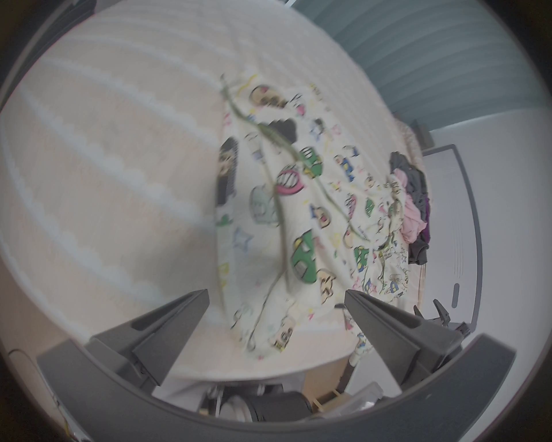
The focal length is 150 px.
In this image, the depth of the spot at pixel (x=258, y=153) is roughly 15.9 cm.
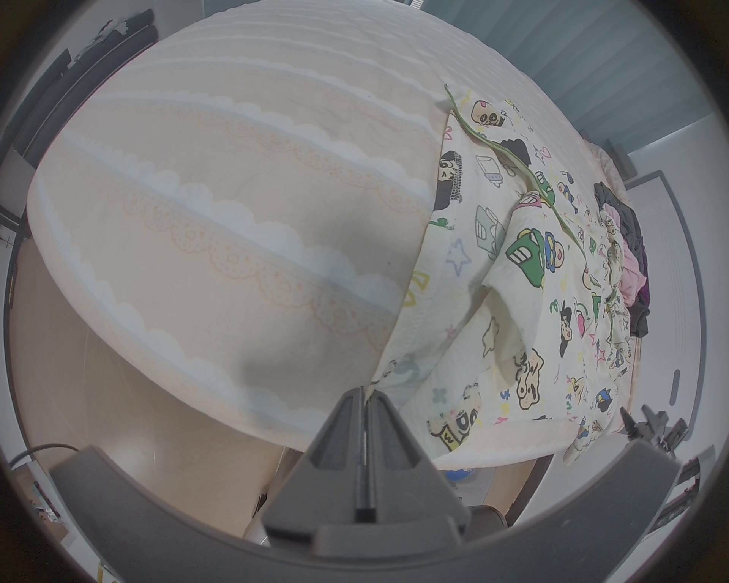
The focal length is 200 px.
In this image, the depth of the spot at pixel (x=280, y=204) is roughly 9.4 cm.
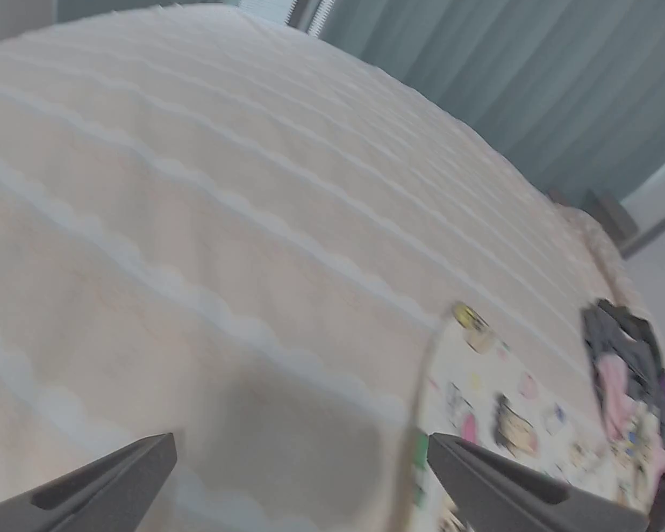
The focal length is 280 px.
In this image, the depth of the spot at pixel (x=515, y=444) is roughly 16.5 cm.
